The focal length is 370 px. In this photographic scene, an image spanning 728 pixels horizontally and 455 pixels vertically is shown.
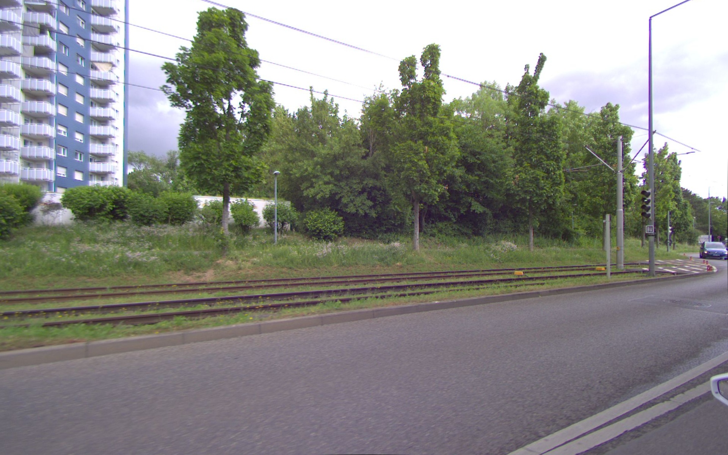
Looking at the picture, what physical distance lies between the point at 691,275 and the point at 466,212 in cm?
1698

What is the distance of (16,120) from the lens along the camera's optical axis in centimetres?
4382

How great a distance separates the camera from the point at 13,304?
7.76 metres

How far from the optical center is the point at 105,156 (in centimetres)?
6019

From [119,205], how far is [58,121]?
1848 inches

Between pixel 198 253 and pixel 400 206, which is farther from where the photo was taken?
pixel 400 206

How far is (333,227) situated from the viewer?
22.1m

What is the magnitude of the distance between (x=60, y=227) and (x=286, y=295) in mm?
13183

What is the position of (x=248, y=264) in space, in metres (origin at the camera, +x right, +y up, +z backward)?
(-4.55, -1.25, -14.43)

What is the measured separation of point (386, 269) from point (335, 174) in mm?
8341

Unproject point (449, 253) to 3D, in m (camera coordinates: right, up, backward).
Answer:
(4.58, -1.25, -20.79)

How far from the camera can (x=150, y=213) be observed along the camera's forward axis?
17.9 metres

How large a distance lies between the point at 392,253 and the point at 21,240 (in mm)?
15429

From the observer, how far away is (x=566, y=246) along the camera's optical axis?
28702mm

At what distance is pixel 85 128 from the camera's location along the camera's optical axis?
2251 inches

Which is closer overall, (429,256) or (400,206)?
(429,256)

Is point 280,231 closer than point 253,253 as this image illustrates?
No

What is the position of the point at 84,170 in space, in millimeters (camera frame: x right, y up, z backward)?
(-42944, 8811, -56864)

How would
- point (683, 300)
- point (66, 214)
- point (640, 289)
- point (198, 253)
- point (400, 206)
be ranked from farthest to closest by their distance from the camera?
point (400, 206)
point (66, 214)
point (198, 253)
point (640, 289)
point (683, 300)

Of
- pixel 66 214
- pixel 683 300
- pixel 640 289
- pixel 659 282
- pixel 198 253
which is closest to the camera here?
pixel 683 300

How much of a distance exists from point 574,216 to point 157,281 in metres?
38.1

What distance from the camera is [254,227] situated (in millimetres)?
21619

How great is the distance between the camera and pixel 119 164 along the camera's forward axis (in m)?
63.9
